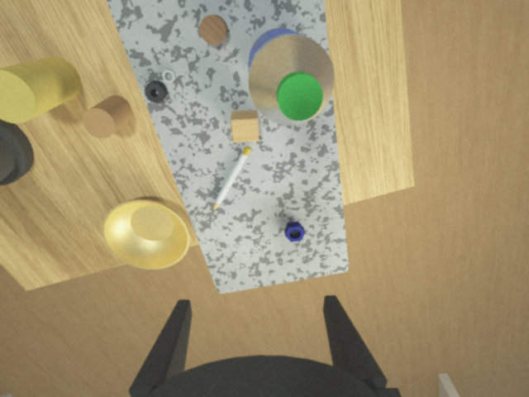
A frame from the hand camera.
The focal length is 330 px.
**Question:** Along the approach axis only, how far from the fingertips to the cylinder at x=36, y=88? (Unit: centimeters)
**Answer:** 20.4 centimeters

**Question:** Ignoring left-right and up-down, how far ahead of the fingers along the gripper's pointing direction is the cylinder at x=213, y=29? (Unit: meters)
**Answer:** 0.263 meters

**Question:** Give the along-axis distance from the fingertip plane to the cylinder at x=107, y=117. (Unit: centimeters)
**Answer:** 22.9 centimeters

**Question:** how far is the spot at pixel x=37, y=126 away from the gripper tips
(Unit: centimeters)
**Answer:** 38.3 centimeters

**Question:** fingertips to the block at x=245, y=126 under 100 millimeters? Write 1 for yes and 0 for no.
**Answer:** 0

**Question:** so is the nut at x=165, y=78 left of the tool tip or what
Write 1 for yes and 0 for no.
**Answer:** 1

